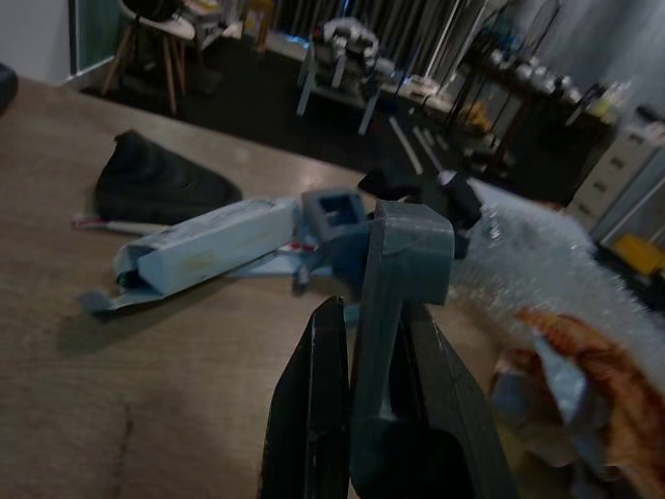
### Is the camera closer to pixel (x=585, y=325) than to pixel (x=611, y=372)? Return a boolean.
false

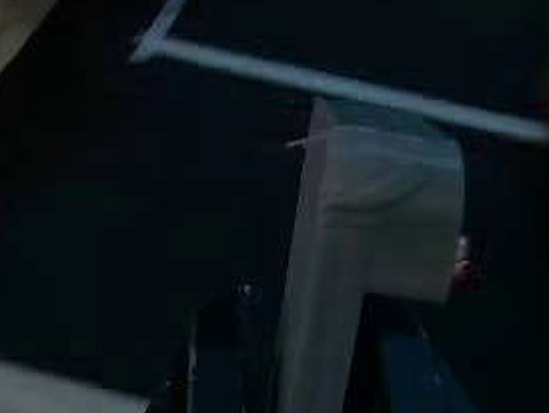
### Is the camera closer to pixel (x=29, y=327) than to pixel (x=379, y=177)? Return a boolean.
false

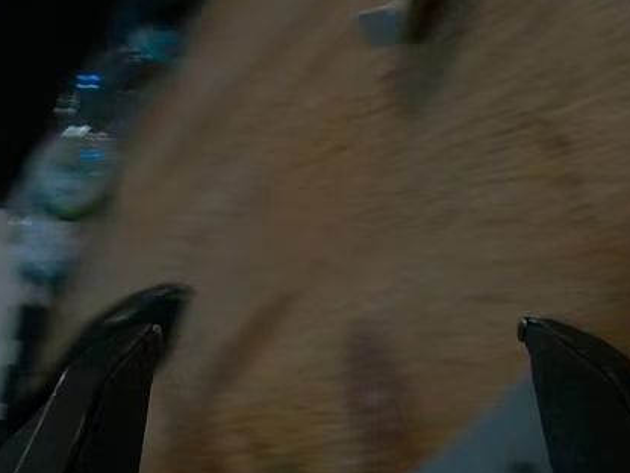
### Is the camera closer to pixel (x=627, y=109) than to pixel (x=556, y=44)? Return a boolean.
true

